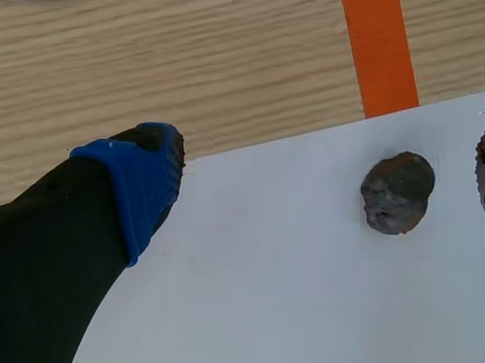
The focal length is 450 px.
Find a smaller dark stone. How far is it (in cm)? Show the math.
Pixel: (396, 188)
Edge pixels: (383, 233), (408, 152)
Span in the image = √((408 − 383)² + (233 − 152)²) = 85 px
Real span ≈ 3.0 cm
Distance from the camera = focal length × real span ÷ span in the image = 450 × 3.0 ÷ 85 = 15.9 cm
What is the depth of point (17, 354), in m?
0.068
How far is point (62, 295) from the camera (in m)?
0.079
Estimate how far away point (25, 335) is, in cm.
7.0
